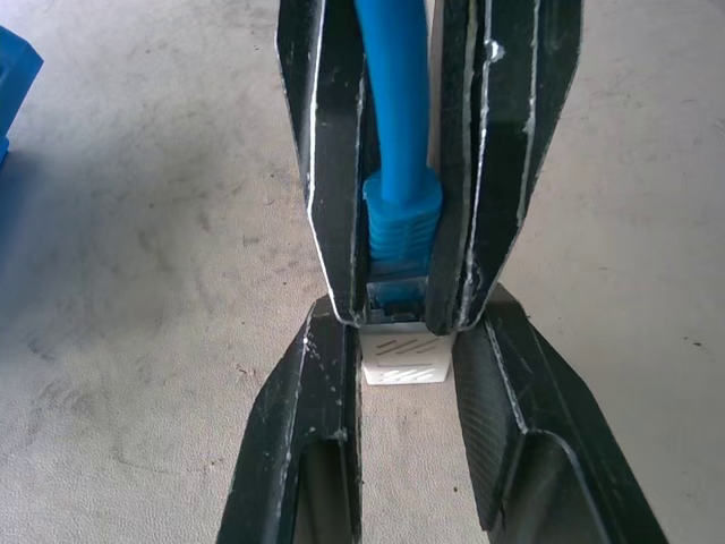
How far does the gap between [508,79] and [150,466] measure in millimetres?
108

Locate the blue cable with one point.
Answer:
[395,147]

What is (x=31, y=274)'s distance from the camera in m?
0.133

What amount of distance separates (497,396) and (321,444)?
0.027 meters

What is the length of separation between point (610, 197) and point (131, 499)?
146 millimetres

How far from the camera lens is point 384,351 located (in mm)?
94

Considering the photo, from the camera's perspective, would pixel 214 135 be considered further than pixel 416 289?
Yes

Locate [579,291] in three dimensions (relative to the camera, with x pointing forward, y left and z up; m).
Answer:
(0.113, -0.055, -0.005)

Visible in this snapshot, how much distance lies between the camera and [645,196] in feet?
0.416

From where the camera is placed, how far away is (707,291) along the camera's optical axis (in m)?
0.113

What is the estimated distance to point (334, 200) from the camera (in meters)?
0.062

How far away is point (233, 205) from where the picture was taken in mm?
138

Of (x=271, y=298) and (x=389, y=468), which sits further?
(x=271, y=298)

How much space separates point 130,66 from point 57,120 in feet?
0.112

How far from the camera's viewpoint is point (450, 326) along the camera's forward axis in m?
0.074

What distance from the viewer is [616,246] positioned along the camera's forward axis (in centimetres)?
12.0

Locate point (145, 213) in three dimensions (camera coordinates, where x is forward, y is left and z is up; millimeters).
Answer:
(139, 68, 19)

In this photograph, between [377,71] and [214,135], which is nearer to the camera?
[377,71]

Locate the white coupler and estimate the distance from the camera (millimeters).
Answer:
[398, 358], 99 millimeters
